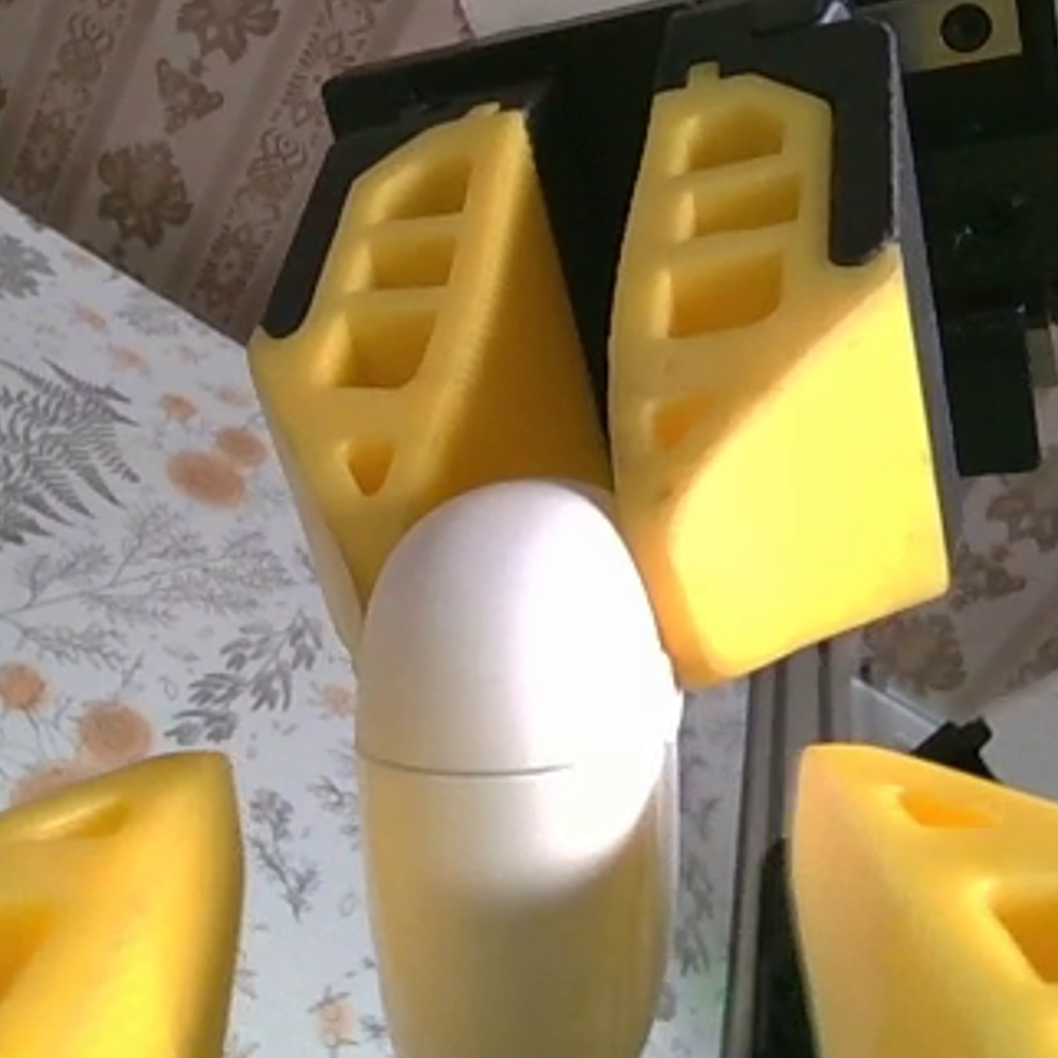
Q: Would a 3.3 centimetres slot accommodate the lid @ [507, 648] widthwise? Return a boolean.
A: true
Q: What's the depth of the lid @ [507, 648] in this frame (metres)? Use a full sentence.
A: The z-distance from the camera to the lid @ [507, 648] is 0.083 metres.
